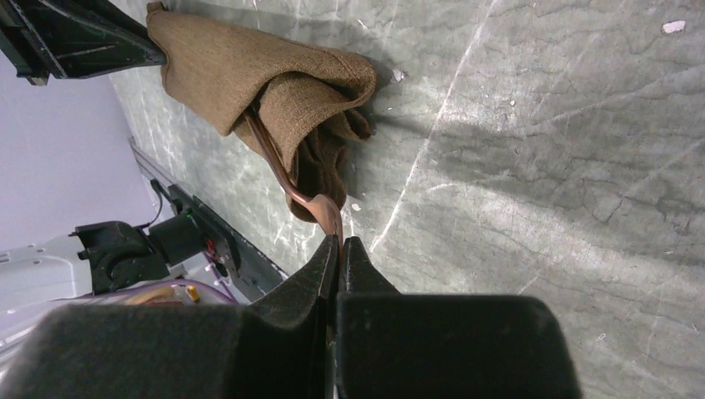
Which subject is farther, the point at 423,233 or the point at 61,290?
the point at 61,290

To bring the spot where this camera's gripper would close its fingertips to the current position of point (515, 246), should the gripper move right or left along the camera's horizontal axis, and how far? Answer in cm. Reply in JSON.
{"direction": "right", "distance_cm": 7.5}

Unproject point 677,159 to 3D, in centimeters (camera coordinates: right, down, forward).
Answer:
(9.5, -1.1, 10.6)

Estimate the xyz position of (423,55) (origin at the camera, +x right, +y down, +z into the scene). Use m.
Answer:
(0.028, -0.061, 0.153)

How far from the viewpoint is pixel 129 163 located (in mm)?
691

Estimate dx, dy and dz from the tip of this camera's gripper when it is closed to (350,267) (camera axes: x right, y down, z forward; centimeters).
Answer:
(0.3, 0.1, -4.7)

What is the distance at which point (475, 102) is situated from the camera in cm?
14.5

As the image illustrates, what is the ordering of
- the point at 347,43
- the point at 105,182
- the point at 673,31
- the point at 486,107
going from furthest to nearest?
the point at 105,182
the point at 347,43
the point at 486,107
the point at 673,31

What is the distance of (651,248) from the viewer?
0.121 metres

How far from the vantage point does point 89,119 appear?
617mm

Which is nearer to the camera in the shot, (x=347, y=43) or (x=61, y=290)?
(x=347, y=43)

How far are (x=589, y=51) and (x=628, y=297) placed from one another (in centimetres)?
9.0

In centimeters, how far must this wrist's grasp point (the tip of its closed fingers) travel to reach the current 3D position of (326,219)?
1.3

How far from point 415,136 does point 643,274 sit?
4.12 inches

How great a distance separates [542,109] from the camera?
0.419 ft

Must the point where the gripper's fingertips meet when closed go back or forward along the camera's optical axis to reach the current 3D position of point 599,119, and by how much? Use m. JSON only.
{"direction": "back", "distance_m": 0.033}

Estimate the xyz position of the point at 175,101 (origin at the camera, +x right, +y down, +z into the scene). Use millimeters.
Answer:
(-207, -109, 406)

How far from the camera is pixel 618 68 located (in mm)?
107

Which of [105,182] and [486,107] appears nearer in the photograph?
[486,107]

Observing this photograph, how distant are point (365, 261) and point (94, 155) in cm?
72.5

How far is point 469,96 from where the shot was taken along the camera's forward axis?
0.479ft

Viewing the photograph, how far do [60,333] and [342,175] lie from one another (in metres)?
0.203

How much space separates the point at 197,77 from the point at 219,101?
0.042 m

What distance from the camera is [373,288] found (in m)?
0.086

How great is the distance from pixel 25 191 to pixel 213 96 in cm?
58.3

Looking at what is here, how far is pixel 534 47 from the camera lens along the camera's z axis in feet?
0.398

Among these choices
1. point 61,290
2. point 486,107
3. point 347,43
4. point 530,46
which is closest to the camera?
point 530,46
